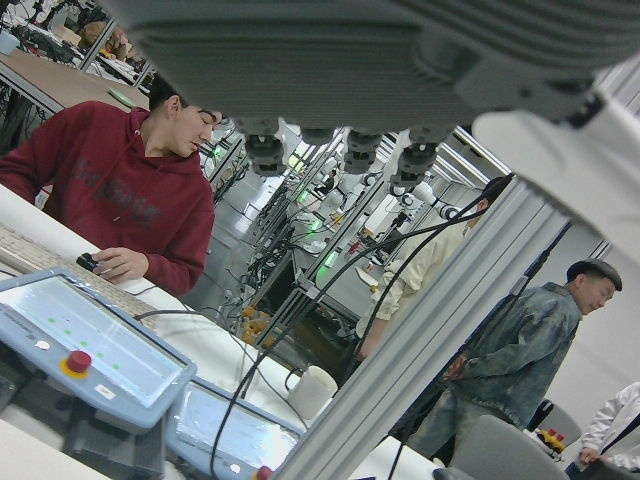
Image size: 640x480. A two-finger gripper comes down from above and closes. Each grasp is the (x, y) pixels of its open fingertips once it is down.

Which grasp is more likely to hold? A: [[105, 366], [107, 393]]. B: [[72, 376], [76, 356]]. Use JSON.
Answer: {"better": "B", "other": "misses"}

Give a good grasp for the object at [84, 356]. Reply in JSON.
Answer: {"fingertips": [[54, 367], [94, 367]]}

